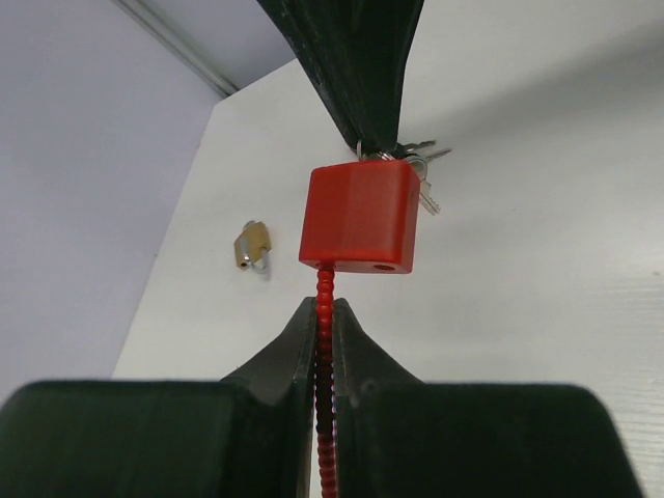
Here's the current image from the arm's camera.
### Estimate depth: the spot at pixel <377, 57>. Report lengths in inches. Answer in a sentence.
The spot at pixel <377, 57> has a depth from the camera of 4.7 in.

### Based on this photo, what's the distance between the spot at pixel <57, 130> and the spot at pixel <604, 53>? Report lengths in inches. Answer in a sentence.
The straight-line distance between the spot at pixel <57, 130> and the spot at pixel <604, 53> is 25.6 in.

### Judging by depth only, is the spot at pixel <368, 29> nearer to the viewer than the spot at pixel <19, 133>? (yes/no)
Yes.

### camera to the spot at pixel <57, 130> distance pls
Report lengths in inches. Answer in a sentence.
From where the picture was taken, the spot at pixel <57, 130> is about 22.1 in away.

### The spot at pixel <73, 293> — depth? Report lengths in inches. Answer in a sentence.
From the lens, the spot at pixel <73, 293> is about 21.8 in away.

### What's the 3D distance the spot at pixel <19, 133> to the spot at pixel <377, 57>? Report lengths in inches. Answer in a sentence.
The real-world distance between the spot at pixel <19, 133> and the spot at pixel <377, 57> is approximately 23.5 in.

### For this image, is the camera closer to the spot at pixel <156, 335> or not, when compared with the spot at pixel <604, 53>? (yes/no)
No.

